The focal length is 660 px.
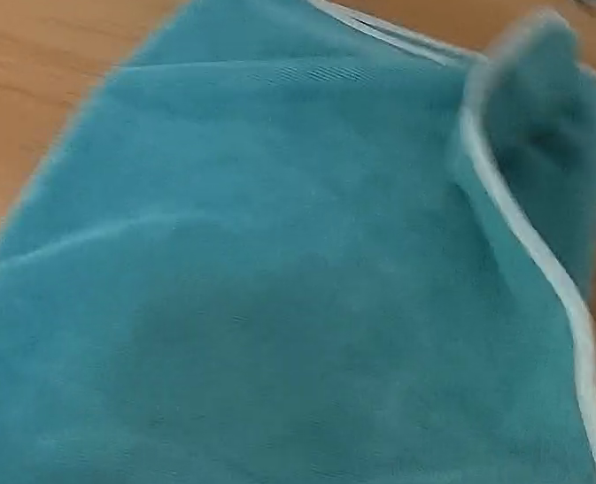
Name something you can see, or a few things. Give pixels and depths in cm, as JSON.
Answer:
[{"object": "towel", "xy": [282, 312], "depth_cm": 24.8}]

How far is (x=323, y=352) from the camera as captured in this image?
240 mm

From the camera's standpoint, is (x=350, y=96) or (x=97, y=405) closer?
(x=97, y=405)

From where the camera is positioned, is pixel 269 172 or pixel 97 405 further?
pixel 269 172

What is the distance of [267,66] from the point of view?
328 millimetres

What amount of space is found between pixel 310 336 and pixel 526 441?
89 mm

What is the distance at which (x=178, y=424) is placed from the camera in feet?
0.73

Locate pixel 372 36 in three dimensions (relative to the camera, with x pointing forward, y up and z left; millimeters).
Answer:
(350, 114, -36)

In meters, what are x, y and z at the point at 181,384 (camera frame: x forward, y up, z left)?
(0.231, -0.049, 0.043)

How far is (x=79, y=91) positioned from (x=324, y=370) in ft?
0.67

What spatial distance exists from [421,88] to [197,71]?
11.3 cm

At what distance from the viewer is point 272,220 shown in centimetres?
27.2

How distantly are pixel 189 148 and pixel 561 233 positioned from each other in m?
0.17

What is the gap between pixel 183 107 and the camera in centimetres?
31.1

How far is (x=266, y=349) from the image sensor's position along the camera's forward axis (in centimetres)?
24.0

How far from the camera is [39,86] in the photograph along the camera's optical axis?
0.34 m

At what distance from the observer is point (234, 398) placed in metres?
0.23
